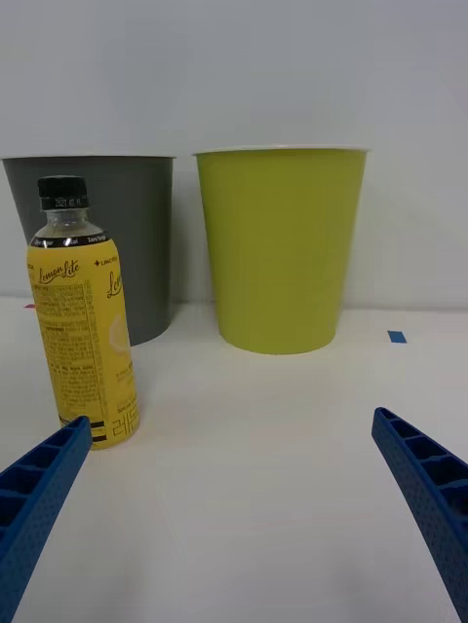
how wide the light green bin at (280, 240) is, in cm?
16.5 centimetres
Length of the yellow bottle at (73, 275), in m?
0.203 metres
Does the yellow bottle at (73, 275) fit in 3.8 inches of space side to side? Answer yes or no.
yes
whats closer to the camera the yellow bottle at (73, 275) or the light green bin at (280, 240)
the yellow bottle
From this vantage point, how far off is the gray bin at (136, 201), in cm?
42.5 centimetres
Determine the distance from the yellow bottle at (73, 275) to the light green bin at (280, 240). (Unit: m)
0.224 metres
